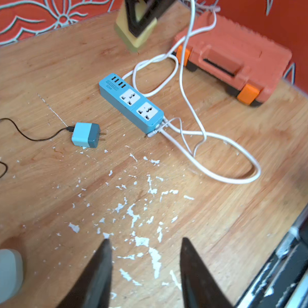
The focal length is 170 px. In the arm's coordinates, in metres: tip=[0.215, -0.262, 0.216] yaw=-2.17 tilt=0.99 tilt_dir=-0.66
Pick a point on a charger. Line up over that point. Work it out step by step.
Charger: pixel (85, 134)
Spot straight below the gripper: (131, 250)
Gap right in the image: about -0.095 m
Gap up in the image: about 0.181 m
Image right, in the arm's axes = (cos(yaw), sin(yaw)) = (cos(-2.17), sin(-2.17)) = (-0.564, -0.826)
Image up, in the arm's axes = (-sin(yaw), cos(yaw)) = (0.826, -0.564)
Move = gap right * image right + gap up * image up = -0.095 * (-0.564, -0.826) + 0.181 * (0.826, -0.564) = (0.203, -0.024) m
New position = tip + move = (0.215, -0.262) + (0.203, -0.024) = (0.418, -0.286) m
Distance to move = sqrt(0.203^2 + (-0.024)^2) = 0.204 m
Lined up already (within 0.02 m)? 0.204 >= 0.02, so no
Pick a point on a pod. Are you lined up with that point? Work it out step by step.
Pod: pixel (1, 274)
Spot straight below the gripper: (131, 250)
Gap right in the image: about -0.171 m
Gap up in the image: about -0.026 m
Image right, in the arm's axes = (cos(yaw), sin(yaw)) = (cos(-2.17), sin(-2.17)) = (-0.564, -0.826)
Image up, in the arm's axes = (-sin(yaw), cos(yaw)) = (0.826, -0.564)
Move = gap right * image right + gap up * image up = -0.171 * (-0.564, -0.826) + (-0.026) * (0.826, -0.564) = (0.075, 0.156) m
New position = tip + move = (0.215, -0.262) + (0.075, 0.156) = (0.290, -0.106) m
Distance to move = sqrt(0.075^2 + 0.156^2) = 0.173 m
Lined up (within 0.02 m)? 0.173 >= 0.02, so no
